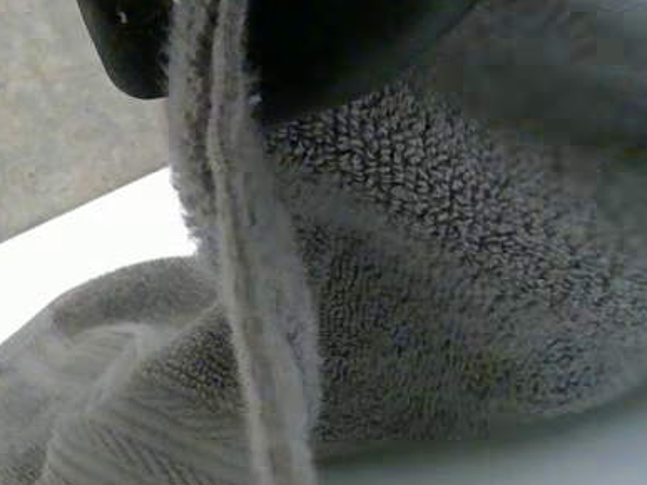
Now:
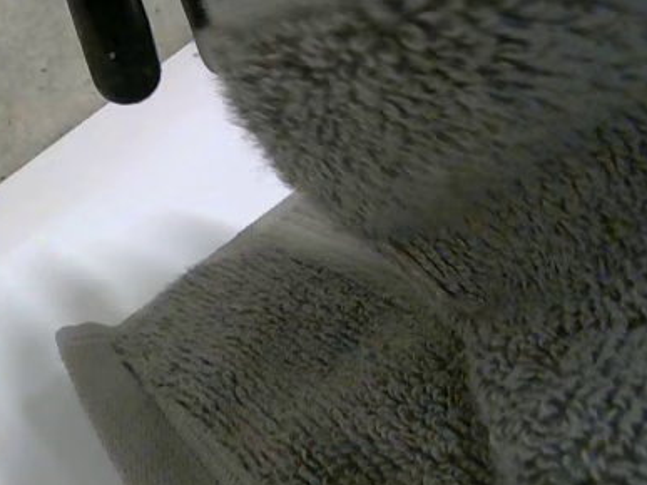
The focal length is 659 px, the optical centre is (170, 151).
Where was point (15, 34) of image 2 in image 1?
[16, 144]
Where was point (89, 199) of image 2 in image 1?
[25, 293]
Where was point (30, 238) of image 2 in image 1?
out of view
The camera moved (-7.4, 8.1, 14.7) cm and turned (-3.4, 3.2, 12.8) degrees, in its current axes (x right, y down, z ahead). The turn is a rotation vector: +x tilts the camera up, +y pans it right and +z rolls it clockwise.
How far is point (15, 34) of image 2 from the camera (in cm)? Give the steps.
Same point in image 1: (16, 144)
Lens distortion: small
With the camera's turn undone = (16, 144) rotated by (3.4, -3.2, -12.8) degrees = (-25, 144)
Shift in y = 144 − 34 = 110 px
Pixels from centre = 144 − 151 = -7 px
Depth = (focal length × move down − pixels from centre × move ahead) ÷ shift = (659 × 8.1 − (-7) × 14.7) ÷ 110 = (5337.9 − (-102.9)) ÷ 110 = 5440.8 ÷ 110 = 49.5 cm
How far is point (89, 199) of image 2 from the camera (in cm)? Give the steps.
Same point in image 1: (25, 293)
Lens distortion: small
With the camera's turn undone = (25, 293) rotated by (3.4, -3.2, -12.8) degrees = (19, 287)
Shift in y = 287 − 199 = 88 px
Pixels from centre = 287 − 151 = 136 px
Depth = (focal length × move down − pixels from centre × move ahead) ÷ shift = (659 × 8.1 − 136 × 14.7) ÷ 88 = (5337.9 − 1999.2) ÷ 88 = 3338.7 ÷ 88 = 37.9 cm
